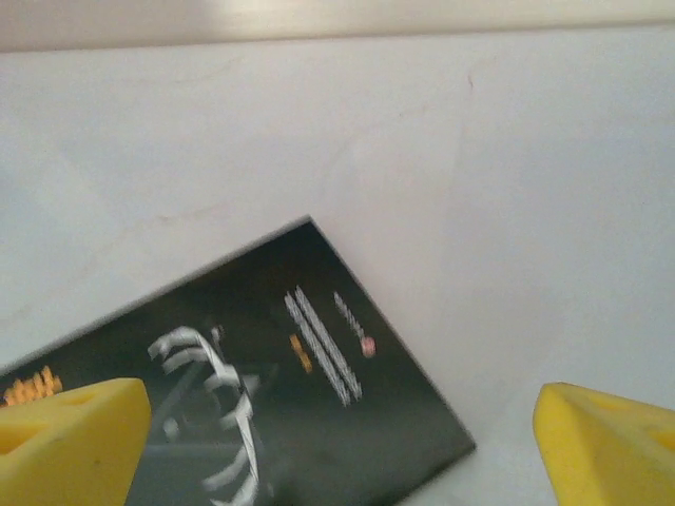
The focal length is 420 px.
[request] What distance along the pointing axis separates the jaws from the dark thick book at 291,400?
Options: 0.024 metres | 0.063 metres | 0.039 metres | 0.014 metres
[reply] 0.063 metres
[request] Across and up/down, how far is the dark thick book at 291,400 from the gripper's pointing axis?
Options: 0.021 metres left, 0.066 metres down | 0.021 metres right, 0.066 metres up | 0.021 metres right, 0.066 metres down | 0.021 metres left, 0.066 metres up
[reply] 0.021 metres left, 0.066 metres down
